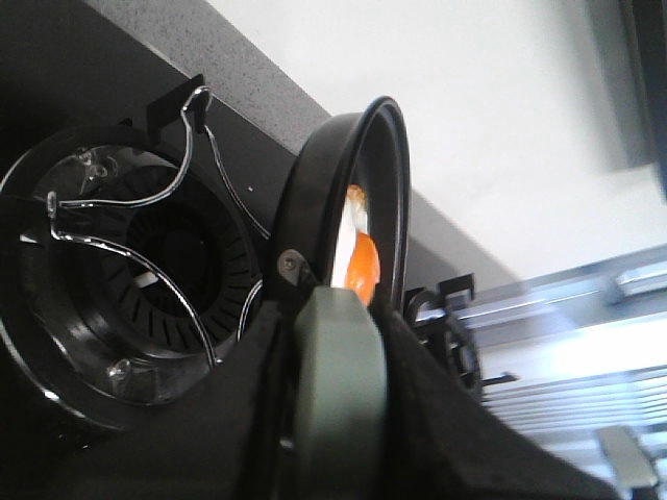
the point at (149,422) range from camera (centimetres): 6.8
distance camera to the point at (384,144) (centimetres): 25.1
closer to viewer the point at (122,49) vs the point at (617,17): point at (122,49)
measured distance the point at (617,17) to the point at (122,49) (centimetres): 43.8
